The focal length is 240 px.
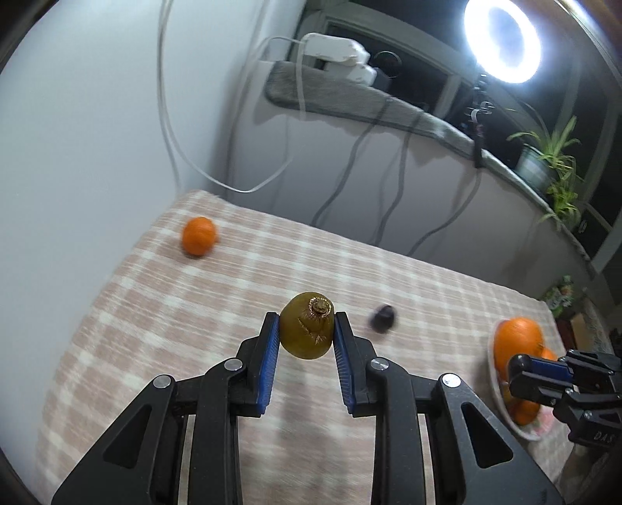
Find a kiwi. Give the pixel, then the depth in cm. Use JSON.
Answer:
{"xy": [307, 326], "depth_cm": 11.1}

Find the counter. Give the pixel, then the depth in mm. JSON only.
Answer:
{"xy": [135, 349], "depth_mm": 136}

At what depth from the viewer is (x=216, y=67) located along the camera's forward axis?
0.740ft

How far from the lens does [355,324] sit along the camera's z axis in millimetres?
217

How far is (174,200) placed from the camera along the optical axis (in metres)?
0.27

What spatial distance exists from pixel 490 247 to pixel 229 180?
67.2 centimetres

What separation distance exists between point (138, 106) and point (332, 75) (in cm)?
31.7

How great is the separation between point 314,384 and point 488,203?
54.3 cm

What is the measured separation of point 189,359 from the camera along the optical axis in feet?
0.49

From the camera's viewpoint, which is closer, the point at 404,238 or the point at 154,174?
the point at 154,174

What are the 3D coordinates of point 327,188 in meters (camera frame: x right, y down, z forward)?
(0.041, -0.140, 0.464)

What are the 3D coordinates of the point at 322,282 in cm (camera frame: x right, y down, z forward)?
(1.7, 2.4, 24.3)

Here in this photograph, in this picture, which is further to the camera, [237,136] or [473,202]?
[473,202]

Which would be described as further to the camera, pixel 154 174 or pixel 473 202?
pixel 473 202

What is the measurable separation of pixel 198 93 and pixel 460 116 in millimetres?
518

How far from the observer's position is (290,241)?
0.28 m

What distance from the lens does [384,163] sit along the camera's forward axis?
416mm

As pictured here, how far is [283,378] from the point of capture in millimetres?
160

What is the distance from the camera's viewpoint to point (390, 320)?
0.685ft
